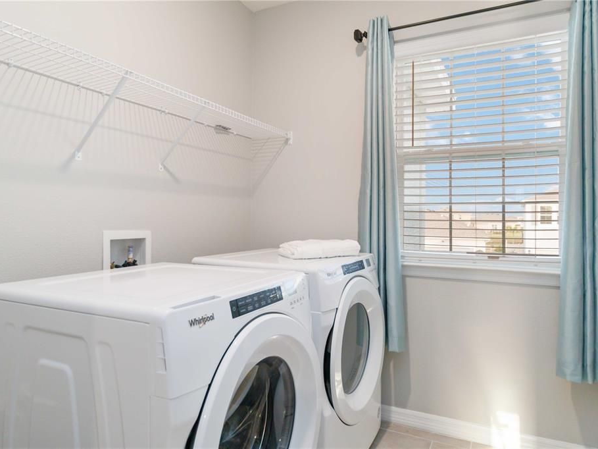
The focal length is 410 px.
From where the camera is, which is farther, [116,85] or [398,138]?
[398,138]

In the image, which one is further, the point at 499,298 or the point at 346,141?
the point at 346,141

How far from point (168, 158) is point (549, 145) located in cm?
186

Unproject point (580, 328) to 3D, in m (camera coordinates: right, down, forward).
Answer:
(1.23, 0.45, 1.72)

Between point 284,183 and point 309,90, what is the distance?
1.94ft

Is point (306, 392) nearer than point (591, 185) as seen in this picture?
Yes

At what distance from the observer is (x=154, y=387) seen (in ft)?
2.74

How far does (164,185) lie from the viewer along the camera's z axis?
1997 millimetres

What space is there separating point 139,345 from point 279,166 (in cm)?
186

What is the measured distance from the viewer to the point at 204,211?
2.26m

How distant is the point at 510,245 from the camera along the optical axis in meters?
2.00

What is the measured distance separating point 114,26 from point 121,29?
38 millimetres

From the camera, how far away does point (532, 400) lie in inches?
76.4

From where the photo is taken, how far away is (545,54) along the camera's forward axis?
1.92 m

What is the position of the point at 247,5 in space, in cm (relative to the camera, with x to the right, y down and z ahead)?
(-33, -140, 261)

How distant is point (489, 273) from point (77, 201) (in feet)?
6.18

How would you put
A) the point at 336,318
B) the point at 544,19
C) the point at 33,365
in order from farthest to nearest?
1. the point at 544,19
2. the point at 336,318
3. the point at 33,365

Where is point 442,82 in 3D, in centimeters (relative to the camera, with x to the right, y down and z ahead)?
(77, -76, 215)

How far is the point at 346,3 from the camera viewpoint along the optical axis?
2.36 meters

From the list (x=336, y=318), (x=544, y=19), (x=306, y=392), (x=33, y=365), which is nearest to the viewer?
(x=33, y=365)

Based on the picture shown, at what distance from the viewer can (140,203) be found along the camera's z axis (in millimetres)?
1867

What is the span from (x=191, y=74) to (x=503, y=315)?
2.02m

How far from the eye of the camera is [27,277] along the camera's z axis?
145cm
